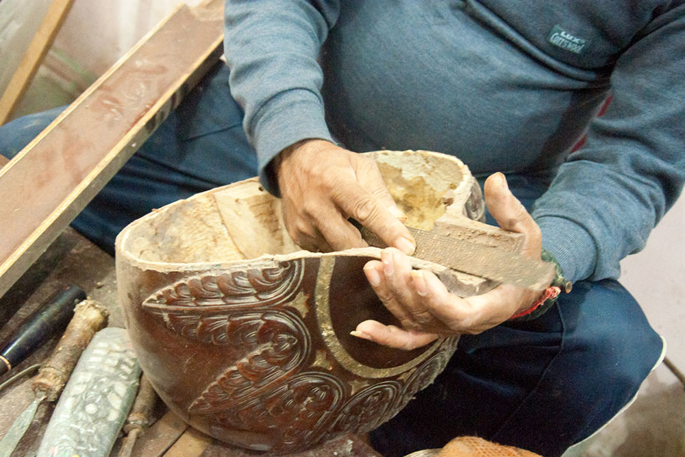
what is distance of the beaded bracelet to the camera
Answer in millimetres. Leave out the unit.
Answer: 557
